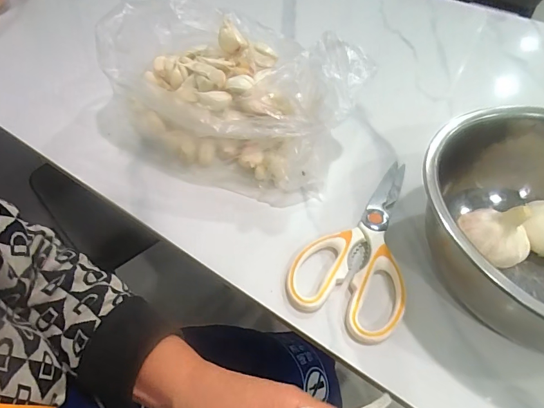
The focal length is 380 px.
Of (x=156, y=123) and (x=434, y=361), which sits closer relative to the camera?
(x=434, y=361)

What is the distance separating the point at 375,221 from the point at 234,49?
240mm

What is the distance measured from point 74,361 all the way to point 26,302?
5.8cm

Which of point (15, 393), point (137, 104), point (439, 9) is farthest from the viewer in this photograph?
point (439, 9)

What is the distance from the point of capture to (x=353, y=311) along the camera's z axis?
0.306 metres

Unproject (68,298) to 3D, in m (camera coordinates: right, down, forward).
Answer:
(-0.158, 0.074, 0.284)

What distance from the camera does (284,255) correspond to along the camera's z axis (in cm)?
34.5

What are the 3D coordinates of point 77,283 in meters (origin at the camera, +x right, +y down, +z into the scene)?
(-0.156, 0.064, 0.293)

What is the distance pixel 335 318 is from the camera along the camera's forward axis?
1.031ft

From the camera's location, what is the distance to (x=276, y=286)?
324 millimetres

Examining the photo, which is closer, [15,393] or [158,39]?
[15,393]

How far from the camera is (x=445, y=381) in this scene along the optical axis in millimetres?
285

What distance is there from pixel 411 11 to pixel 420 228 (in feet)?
1.737

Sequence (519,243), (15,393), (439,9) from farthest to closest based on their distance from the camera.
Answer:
(439,9) → (519,243) → (15,393)

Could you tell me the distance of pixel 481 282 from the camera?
0.983 feet

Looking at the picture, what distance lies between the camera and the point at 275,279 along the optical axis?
32.8 cm

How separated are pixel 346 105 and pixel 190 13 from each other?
0.717ft

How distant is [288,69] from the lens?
367 mm

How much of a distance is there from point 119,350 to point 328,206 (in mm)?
228

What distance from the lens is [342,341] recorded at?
0.986 feet

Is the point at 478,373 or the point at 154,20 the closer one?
the point at 478,373

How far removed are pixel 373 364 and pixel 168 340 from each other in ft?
0.502

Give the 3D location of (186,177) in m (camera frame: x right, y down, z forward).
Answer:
(-0.092, -0.028, 0.396)
